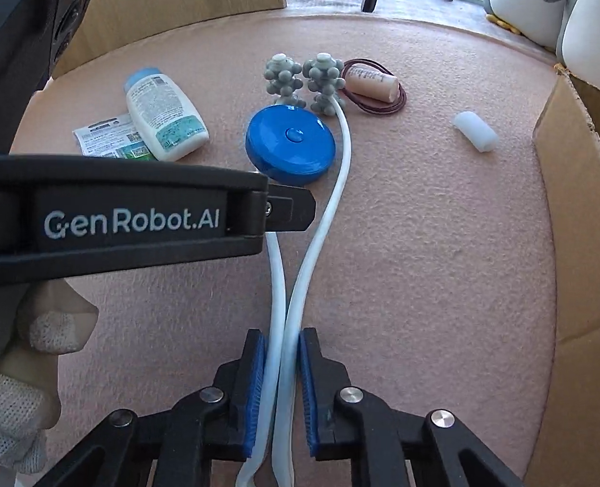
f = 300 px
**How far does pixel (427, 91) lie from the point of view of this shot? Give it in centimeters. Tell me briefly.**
The estimated depth of pixel (427, 91) from the camera is 19.1 cm.

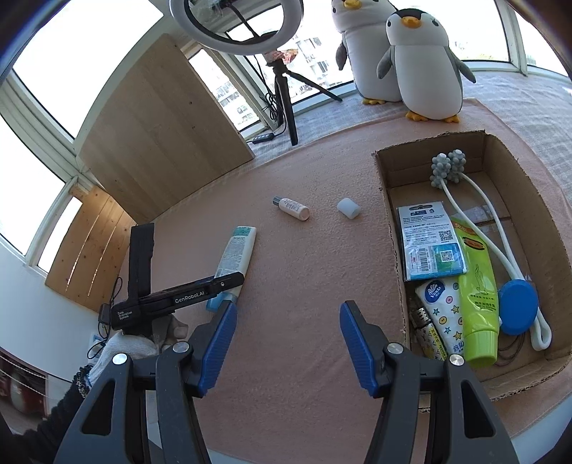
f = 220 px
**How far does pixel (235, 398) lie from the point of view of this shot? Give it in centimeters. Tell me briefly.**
The estimated depth of pixel (235, 398) from the camera is 22.6 cm.

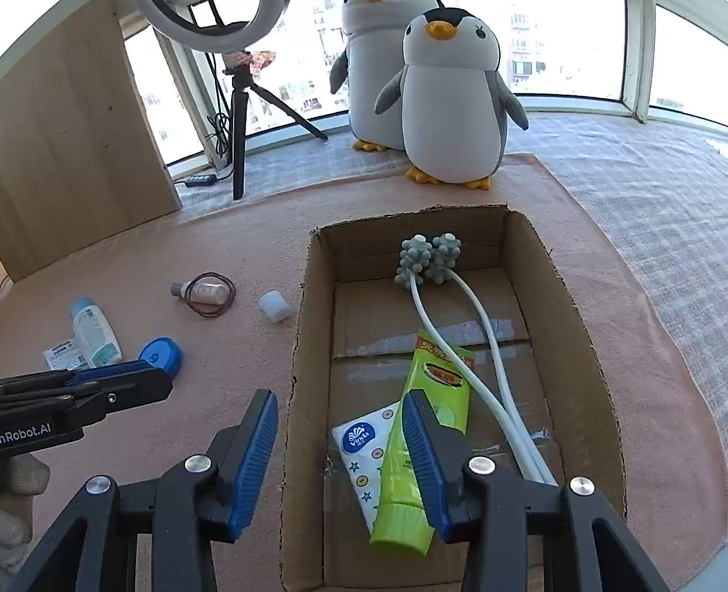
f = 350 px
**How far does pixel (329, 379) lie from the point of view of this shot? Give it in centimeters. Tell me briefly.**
The estimated depth of pixel (329, 379) from the camera is 25.0 cm.

